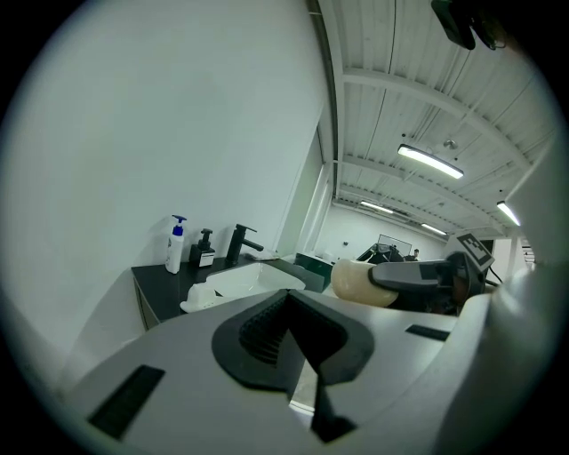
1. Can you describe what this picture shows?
A fisheye view from a gripper shows a white sink with a black faucet and two pump bottles on a dark counter, in a bright room with white walls and a white ribbed ceiling.
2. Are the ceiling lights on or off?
They are on.
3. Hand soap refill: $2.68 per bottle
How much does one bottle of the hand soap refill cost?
One bottle costs $2.68.
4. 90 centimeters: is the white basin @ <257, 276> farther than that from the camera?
nope
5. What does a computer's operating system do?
It manages the computer's hardware and lets other programs run on it.
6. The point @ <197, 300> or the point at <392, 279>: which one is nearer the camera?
The point at <392, 279> is closest.
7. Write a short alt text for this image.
Wide-angle gripper view of a white sink on a dark counter in a brightly lit room.
